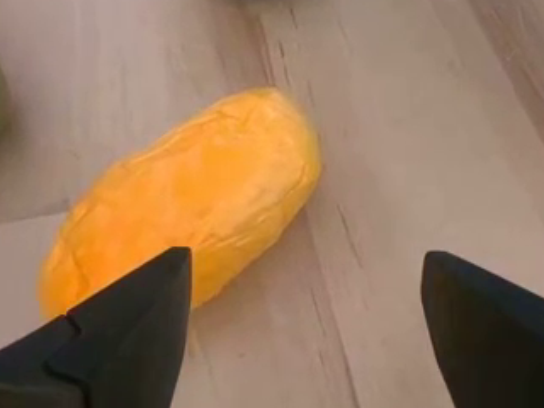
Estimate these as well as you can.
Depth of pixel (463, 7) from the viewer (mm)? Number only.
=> 275
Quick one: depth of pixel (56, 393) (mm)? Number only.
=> 55
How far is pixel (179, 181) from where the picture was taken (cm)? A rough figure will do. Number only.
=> 17
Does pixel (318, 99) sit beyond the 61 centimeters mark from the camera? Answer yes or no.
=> No.
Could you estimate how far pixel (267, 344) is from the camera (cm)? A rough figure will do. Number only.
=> 20
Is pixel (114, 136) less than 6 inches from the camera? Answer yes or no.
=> No.
